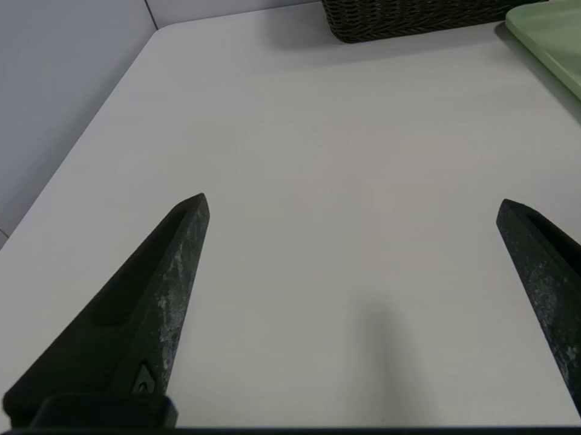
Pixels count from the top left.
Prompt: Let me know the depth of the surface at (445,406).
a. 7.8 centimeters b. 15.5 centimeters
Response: b. 15.5 centimeters

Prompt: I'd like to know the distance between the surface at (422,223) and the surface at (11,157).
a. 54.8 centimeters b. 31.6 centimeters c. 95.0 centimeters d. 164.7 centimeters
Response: b. 31.6 centimeters

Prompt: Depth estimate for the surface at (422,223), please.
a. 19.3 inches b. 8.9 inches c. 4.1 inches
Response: b. 8.9 inches

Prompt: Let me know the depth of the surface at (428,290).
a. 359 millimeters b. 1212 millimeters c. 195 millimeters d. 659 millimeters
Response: c. 195 millimeters

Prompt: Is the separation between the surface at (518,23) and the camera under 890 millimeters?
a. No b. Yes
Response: b. Yes

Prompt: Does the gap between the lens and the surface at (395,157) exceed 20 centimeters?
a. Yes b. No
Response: a. Yes

